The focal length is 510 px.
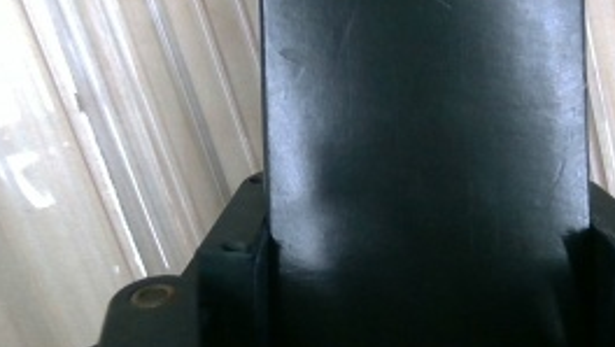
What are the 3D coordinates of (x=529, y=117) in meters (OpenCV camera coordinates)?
(0.034, -0.009, 0.074)

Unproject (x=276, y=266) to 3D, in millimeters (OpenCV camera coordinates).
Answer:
(-5, 14, 79)

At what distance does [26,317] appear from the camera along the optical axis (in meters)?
0.150

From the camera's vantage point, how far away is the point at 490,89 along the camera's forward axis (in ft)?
0.245

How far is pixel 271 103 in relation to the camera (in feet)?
0.260

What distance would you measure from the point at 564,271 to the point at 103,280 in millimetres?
124

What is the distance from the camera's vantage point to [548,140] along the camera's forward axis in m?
0.074

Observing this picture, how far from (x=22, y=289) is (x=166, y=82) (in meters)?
0.070

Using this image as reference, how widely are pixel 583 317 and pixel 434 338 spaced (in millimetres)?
24

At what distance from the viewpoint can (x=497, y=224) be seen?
0.075m

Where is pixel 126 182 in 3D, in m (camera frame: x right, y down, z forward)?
(-0.049, 0.003, 0.147)

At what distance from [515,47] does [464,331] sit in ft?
0.146

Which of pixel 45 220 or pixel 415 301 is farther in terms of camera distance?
pixel 45 220

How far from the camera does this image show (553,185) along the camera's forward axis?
2.93 inches

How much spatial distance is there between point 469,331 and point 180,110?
100 mm

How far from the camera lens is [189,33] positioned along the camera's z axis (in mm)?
142

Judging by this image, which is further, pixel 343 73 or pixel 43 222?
pixel 43 222

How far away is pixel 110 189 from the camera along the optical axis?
14.6 cm

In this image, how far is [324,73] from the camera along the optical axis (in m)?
0.078

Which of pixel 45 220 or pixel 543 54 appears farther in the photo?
pixel 45 220
